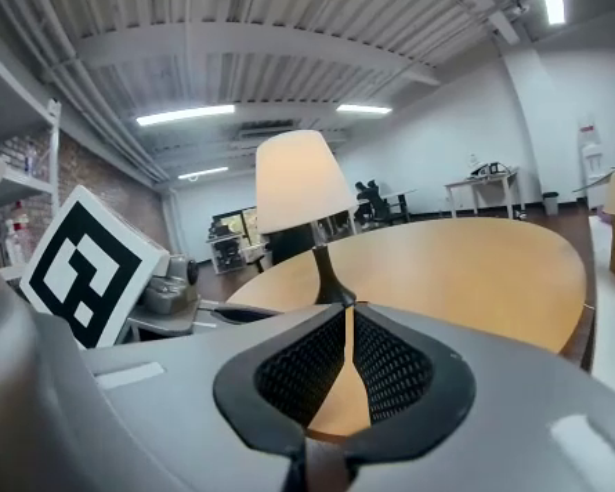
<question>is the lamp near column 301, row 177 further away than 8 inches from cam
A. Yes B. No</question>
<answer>A</answer>
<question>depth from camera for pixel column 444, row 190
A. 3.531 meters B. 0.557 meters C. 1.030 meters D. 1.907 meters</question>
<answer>A</answer>
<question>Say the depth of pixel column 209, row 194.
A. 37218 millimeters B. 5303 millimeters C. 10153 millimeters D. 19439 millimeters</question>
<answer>B</answer>
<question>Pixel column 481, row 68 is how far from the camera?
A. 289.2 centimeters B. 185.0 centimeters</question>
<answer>B</answer>
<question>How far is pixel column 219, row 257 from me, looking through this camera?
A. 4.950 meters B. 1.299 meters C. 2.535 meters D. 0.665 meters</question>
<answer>A</answer>
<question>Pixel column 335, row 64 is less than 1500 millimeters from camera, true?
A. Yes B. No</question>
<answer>B</answer>
